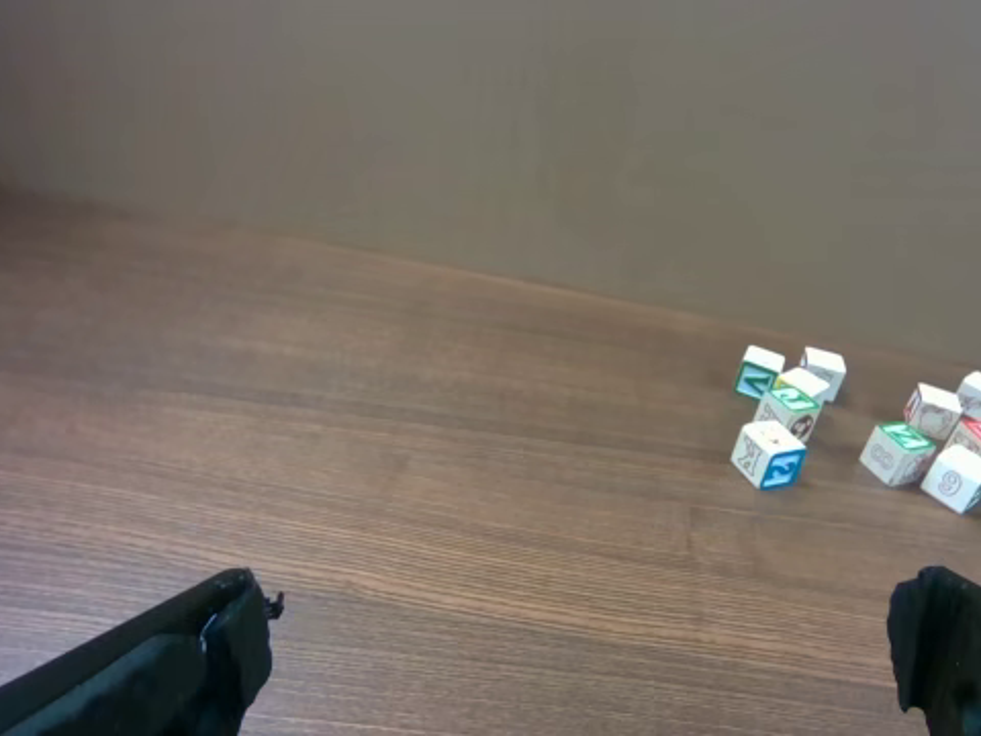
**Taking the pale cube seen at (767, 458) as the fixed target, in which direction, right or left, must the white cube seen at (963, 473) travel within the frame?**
left

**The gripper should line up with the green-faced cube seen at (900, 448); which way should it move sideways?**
right

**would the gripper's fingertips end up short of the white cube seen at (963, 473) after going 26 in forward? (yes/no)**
No.

